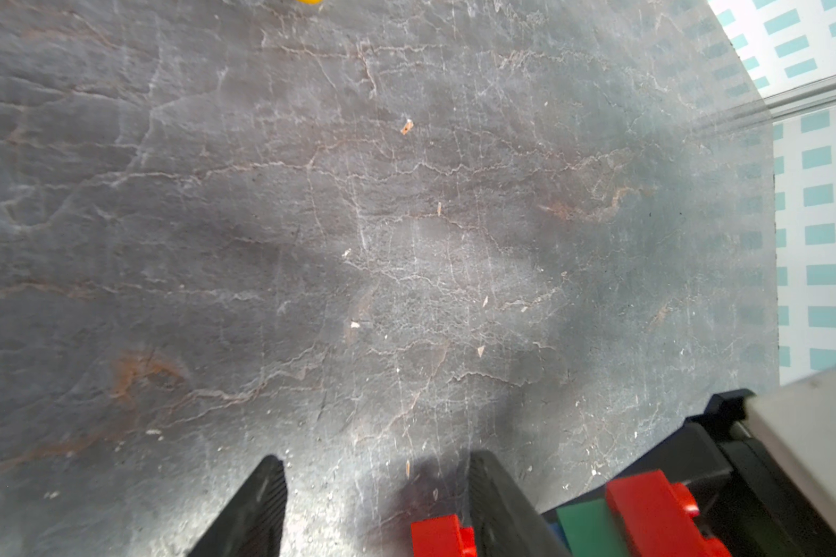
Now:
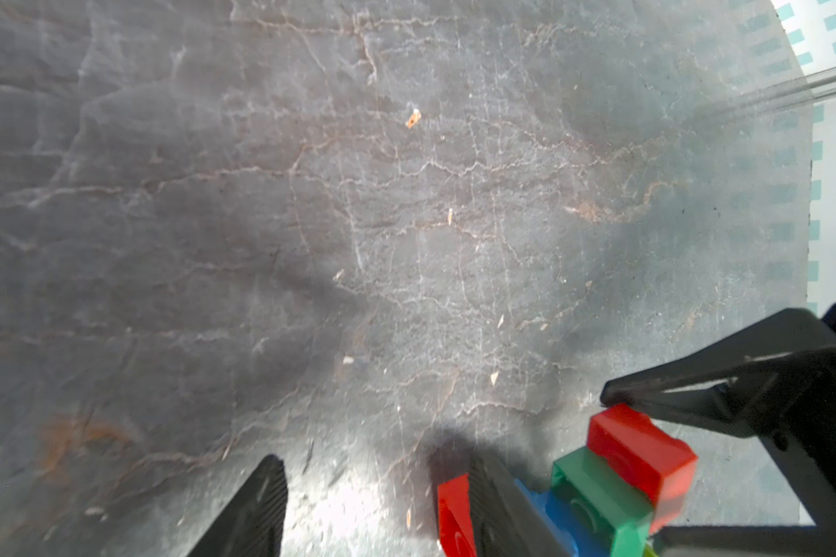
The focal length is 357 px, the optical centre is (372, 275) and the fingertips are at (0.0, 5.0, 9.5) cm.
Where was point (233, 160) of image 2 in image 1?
[263, 155]
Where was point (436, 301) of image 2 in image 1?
[428, 280]
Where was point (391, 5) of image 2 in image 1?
[387, 35]
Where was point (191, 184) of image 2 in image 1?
[230, 173]
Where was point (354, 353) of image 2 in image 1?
[360, 319]
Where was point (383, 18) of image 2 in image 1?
[381, 46]
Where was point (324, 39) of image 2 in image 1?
[334, 62]
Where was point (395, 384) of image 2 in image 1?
[394, 348]
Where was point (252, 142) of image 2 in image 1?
[277, 142]
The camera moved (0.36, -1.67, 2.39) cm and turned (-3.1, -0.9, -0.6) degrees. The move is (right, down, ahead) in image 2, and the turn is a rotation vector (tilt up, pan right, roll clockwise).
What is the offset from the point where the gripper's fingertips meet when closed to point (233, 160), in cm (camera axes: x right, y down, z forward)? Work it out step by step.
In image 1: (263, 155)
Lens distortion: small
Corrected for the turn = (263, 155) rotated by (3.1, 0.9, 0.6) degrees = (268, 133)
Parallax in x = 268 − 233 = 35 px
Pixels from centre = 268 − 372 = -104 px
Depth = (focal length × move right − pixels from centre × move ahead) ÷ parallax = (357 × 0.36 − (-104) × 2.39) ÷ 35 = (128.52 − (-248.56)) ÷ 35 = 377.08 ÷ 35 = 10.8 cm
Right of the camera ≈ -4.2 cm
Down from the camera ≈ -3.3 cm
Offset = (right, down, depth) − fingertips = (-4.2, -3.3, 10.8) − (0.0, 5.0, 9.5) = (-4.2, -8.3, 1.3) cm
Between the fingers? no
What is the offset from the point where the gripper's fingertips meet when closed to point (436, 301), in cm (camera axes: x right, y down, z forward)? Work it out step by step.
In image 1: (428, 280)
Lens distortion: small
Corrected for the turn = (428, 280) rotated by (3.1, 0.9, 0.6) degrees = (434, 261)
Parallax in y = 261 − 301 = -40 px
Pixels from centre = 261 − 275 = -14 px
Depth = (focal length × move down − pixels from centre × move ahead) ÷ parallax = (357 × (-1.67) − (-14) × 2.39) ÷ (-40) = (-596.19 − (-33.46)) ÷ (-40) = -562.73 ÷ (-40) = 14.1 cm
Right of the camera = (x − centre x) × depth ÷ focal length = (436 − 372) × 14.1 ÷ 357 = 2.5 cm
Down from the camera = (y − centre y) × depth ÷ focal length = (301 − 275) × 14.1 ÷ 357 = 1.0 cm
Offset = (right, down, depth) − fingertips = (2.5, 1.0, 14.1) − (0.0, 5.0, 9.5) = (2.5, -4.0, 4.6) cm
Between the fingers? no
